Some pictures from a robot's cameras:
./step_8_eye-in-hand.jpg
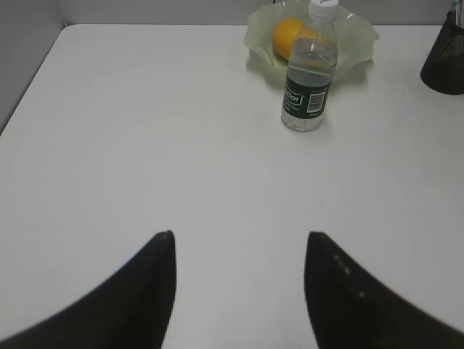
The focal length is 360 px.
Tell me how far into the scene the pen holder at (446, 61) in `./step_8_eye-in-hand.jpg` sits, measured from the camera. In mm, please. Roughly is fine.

In camera coordinates, the pen holder at (446, 61) in `./step_8_eye-in-hand.jpg` has a depth of 537 millimeters.

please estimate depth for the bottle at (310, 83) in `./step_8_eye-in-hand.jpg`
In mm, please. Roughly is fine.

The camera sees the bottle at (310, 83) in `./step_8_eye-in-hand.jpg` at a depth of 437 millimeters.

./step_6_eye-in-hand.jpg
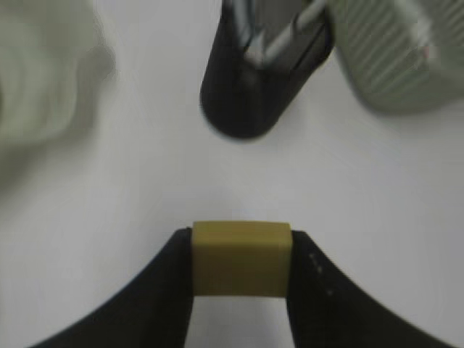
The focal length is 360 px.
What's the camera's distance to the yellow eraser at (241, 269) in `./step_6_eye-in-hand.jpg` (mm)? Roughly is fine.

From where the picture was taken, the yellow eraser at (241, 269) in `./step_6_eye-in-hand.jpg` is about 107 millimeters away.

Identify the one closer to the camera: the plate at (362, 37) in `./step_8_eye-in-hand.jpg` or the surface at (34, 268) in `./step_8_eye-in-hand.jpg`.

Weighing the plate at (362, 37) in `./step_8_eye-in-hand.jpg` against the surface at (34, 268) in `./step_8_eye-in-hand.jpg` for camera distance, the nearer is the surface at (34, 268) in `./step_8_eye-in-hand.jpg`.

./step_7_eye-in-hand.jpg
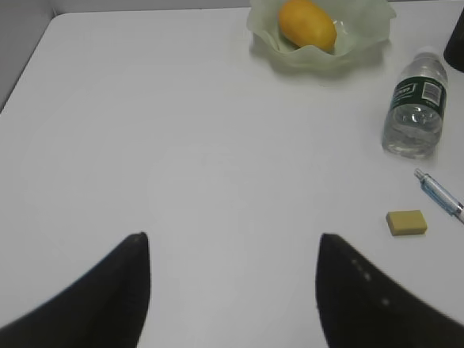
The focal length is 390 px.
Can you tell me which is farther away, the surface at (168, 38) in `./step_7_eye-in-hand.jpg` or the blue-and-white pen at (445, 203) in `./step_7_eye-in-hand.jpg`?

Of the surface at (168, 38) in `./step_7_eye-in-hand.jpg` and the blue-and-white pen at (445, 203) in `./step_7_eye-in-hand.jpg`, the more distant from the viewpoint is the surface at (168, 38) in `./step_7_eye-in-hand.jpg`.

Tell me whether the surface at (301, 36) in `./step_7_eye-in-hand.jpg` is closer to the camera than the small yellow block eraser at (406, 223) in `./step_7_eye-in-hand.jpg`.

No

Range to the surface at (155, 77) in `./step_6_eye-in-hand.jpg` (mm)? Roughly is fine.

Along the camera's viewing axis, the surface at (155, 77) in `./step_6_eye-in-hand.jpg` is 323 millimeters out.

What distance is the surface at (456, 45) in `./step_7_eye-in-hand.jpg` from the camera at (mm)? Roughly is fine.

Looking through the camera, the surface at (456, 45) in `./step_7_eye-in-hand.jpg` is about 547 millimeters away.

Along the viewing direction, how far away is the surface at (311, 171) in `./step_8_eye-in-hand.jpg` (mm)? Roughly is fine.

The depth of the surface at (311, 171) in `./step_8_eye-in-hand.jpg` is 448 millimeters.

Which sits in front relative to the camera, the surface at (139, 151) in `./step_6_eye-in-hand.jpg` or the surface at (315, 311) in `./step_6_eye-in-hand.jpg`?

Depth-wise, of the surface at (139, 151) in `./step_6_eye-in-hand.jpg` and the surface at (315, 311) in `./step_6_eye-in-hand.jpg`, the nearer is the surface at (315, 311) in `./step_6_eye-in-hand.jpg`.

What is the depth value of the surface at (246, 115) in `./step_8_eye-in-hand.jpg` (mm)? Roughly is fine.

The surface at (246, 115) in `./step_8_eye-in-hand.jpg` has a depth from the camera of 517 millimeters.

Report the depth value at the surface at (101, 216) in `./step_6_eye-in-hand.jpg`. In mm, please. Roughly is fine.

The z-distance from the camera to the surface at (101, 216) in `./step_6_eye-in-hand.jpg` is 273 millimeters.

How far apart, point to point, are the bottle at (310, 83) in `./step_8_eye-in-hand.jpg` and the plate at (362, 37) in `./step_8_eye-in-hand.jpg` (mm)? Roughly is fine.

Measured in 3D, the distance from the bottle at (310, 83) in `./step_8_eye-in-hand.jpg` to the plate at (362, 37) in `./step_8_eye-in-hand.jpg` is 223 millimeters.

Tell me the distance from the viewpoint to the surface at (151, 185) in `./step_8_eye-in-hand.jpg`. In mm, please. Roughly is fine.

Measured from the camera, the surface at (151, 185) in `./step_8_eye-in-hand.jpg` is 431 millimeters away.

